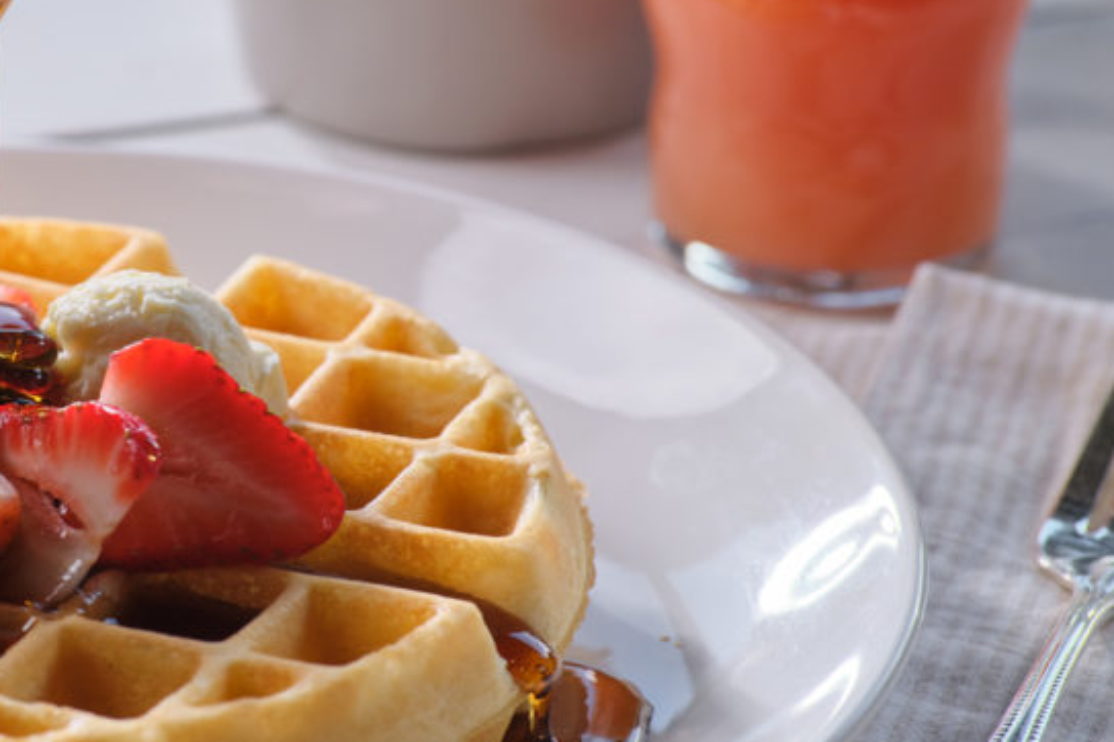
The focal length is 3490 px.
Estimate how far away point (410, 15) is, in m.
0.669
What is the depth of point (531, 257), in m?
0.596
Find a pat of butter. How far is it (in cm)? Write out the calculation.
Location: (148, 318)
Endpoints: (44, 314), (279, 357)
Size in the image = √((279 − 44)² + (357 − 314)²) = 239 px
Real size ≈ 3.4 cm
Depth = focal length × real size / size in the image = 3490 × 3.4 / 239 = 49.6 cm
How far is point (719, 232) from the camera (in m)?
0.644
